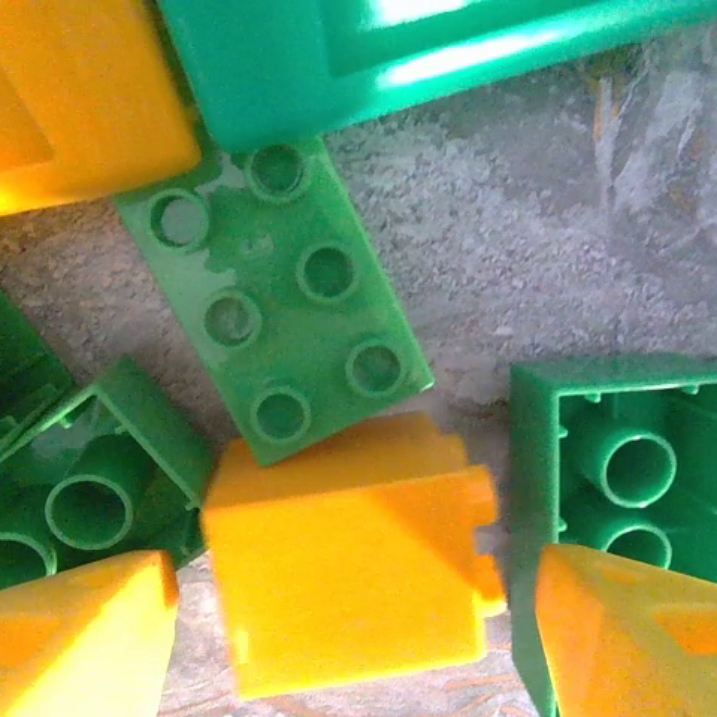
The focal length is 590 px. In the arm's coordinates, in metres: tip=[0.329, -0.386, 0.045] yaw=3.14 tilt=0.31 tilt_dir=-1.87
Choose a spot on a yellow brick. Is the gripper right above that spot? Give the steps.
Yellow brick: at (351, 553)
Where the gripper would land: (353, 579)
Gap right in the image ~ 0.000 m
Gap up in the image ~ 0.008 m
Image right, in the arm's axes = (cos(yaw), sin(yaw)) = (cos(3.14), sin(3.14)) = (-1.000, 0.002)
Image up, in the arm's axes = (-sin(yaw), cos(yaw)) = (-0.002, -1.000)
Move = gap right * image right + gap up * image up = 0.000 * (-1.000, 0.002) + 0.008 * (-0.002, -1.000) = (0.000, -0.008) m
Target = tip + move = (0.329, -0.386) + (0.000, -0.008) = (0.329, -0.394) m
Distance to move = sqrt(0.000**2 + (-0.008)**2) = 0.008 m
Lined up (within 0.02 m)? 0.008 < 0.02, so yes
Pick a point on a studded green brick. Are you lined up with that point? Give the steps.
Studded green brick: at (278, 283)
Where the gripper would land: (353, 579)
Gap right in the image ~ -0.010 m
Gap up in the image ~ 0.046 m
Image right, in the arm's axes = (cos(yaw), sin(yaw)) = (cos(3.14), sin(3.14)) = (-1.000, 0.002)
Image up, in the arm's axes = (-sin(yaw), cos(yaw)) = (-0.002, -1.000)
Move = gap right * image right + gap up * image up = -0.010 * (-1.000, 0.002) + 0.046 * (-0.002, -1.000) = (0.010, -0.046) m
Target = tip + move = (0.329, -0.386) + (0.010, -0.046) = (0.339, -0.432) m
Distance to move = sqrt(0.010**2 + (-0.046)**2) = 0.047 m
Lined up (within 0.02 m)? 0.047 >= 0.02, so no
